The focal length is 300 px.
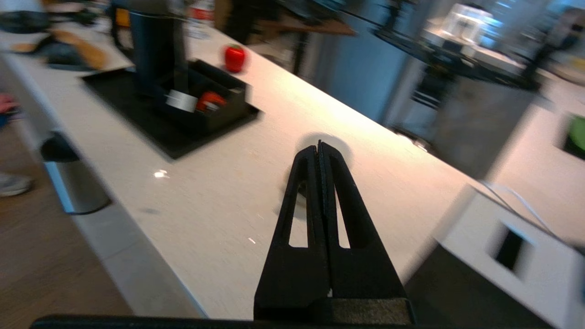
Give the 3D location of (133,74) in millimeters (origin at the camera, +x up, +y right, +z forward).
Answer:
(226, -402, 737)

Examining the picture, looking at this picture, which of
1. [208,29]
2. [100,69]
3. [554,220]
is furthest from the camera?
[208,29]

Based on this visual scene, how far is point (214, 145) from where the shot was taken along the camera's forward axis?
1.925 feet

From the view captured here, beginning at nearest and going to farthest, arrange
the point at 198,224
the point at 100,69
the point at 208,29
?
the point at 198,224 → the point at 100,69 → the point at 208,29

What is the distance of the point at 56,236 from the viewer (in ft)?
4.166

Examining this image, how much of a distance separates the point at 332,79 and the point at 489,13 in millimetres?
1019

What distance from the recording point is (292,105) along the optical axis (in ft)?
2.473

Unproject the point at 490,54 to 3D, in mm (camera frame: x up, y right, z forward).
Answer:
(461, 836, 1224)

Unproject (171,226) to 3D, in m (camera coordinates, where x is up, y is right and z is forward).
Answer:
(-0.093, -0.179, 0.431)

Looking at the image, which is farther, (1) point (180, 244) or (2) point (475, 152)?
(2) point (475, 152)

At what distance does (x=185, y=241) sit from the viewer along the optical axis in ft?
1.364

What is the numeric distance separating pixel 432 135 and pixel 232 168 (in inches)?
49.09

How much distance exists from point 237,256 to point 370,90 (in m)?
1.689

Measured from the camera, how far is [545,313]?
25.2 centimetres

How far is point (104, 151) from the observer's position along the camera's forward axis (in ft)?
1.712

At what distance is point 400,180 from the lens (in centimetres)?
59.4

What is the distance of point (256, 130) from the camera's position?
64.7cm

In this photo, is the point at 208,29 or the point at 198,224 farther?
the point at 208,29

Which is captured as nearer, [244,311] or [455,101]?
[244,311]

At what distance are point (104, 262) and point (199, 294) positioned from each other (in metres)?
1.127

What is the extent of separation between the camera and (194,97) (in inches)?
23.17

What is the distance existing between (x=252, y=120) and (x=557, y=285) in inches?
22.26

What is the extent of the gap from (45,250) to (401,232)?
1443 millimetres
